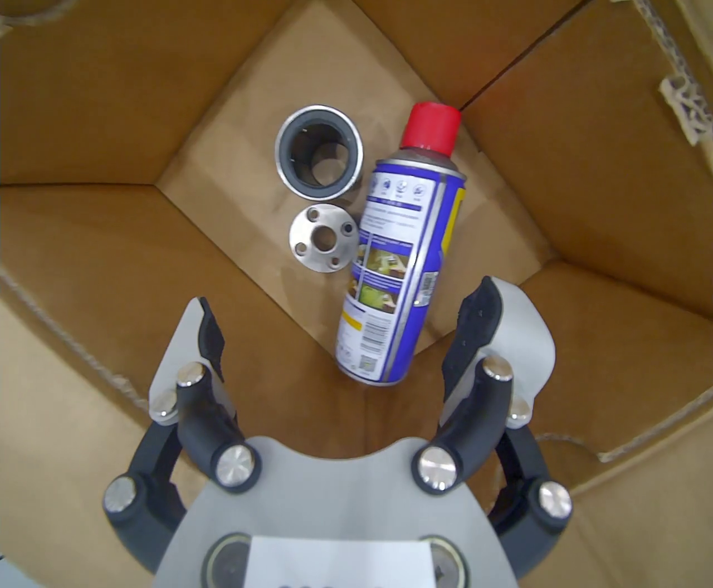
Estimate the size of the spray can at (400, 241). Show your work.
Physical size ≈ 19.3 cm
Opposite edges: (360, 380), (441, 104)
Apparent size = sqrt((441 - 360)^2 + (380 - 104)^2) = 288 px
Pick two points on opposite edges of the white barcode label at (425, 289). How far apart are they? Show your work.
Physical size ≈ 2.5 cm
Opposite edges: (420, 306), (431, 272)
Apparent size = sqrt((431 - 420)^2 + (306 - 272)^2) = 36 px
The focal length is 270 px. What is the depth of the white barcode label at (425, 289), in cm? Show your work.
Distance from the camera = focal length * physical size / apparent size = 270 * 2.5 / 36 = 18.8 cm
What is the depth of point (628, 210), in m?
0.11
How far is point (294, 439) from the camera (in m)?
0.17
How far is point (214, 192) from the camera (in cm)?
23.3
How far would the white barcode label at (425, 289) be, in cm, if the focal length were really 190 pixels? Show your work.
Distance from the camera = focal length * physical size / apparent size = 190 * 2.5 / 36 = 13.2 cm
